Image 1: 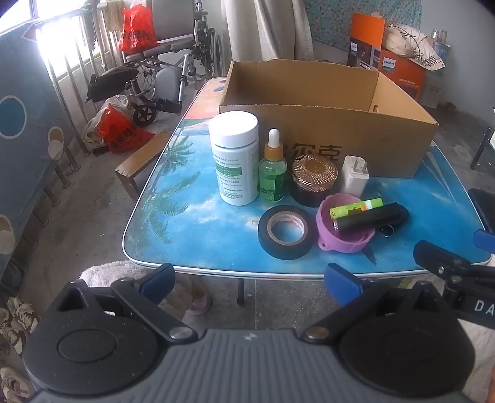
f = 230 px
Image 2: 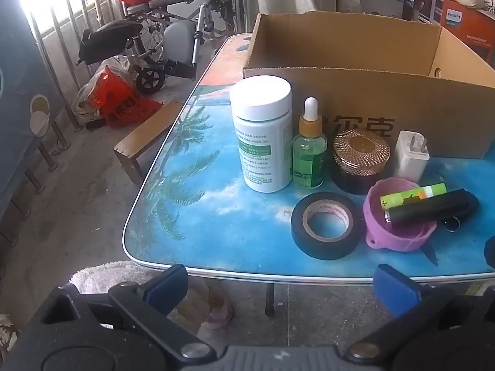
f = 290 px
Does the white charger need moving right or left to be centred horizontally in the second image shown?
left
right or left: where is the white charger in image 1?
right
